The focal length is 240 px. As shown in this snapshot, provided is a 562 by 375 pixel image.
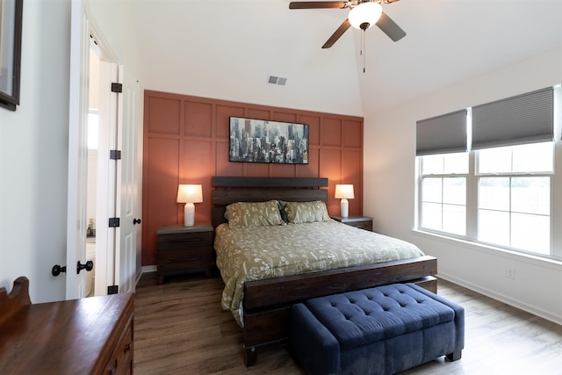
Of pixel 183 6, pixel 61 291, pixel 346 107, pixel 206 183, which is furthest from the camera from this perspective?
pixel 346 107

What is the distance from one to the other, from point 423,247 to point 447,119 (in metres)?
1.93

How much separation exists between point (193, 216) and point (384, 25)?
323cm

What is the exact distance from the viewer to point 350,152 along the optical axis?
4.84 m

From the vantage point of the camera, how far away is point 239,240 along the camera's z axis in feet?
8.75

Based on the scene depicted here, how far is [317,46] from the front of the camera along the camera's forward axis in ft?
11.6

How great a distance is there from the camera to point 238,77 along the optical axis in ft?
12.3

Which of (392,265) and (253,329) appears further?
(392,265)

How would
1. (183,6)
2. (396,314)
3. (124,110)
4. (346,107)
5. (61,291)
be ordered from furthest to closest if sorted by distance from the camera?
(346,107) > (183,6) > (124,110) > (396,314) > (61,291)

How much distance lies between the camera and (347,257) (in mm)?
2189

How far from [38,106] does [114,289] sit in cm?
161

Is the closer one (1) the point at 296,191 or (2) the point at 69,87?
(2) the point at 69,87

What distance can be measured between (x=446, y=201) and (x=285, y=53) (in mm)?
3265

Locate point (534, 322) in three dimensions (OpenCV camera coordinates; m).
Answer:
(2.44, 1.30, 2.28)

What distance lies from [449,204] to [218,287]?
345 cm

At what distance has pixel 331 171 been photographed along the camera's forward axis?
15.3ft

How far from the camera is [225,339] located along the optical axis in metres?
2.02

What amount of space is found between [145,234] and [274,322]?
263cm

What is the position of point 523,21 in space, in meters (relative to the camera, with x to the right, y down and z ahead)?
(2.42, -1.65, 2.35)

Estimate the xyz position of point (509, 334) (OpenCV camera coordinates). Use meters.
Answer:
(2.04, 1.30, 2.10)

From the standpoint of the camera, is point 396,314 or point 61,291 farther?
point 396,314

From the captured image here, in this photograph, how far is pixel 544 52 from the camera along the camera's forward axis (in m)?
2.43

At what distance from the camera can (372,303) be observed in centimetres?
179
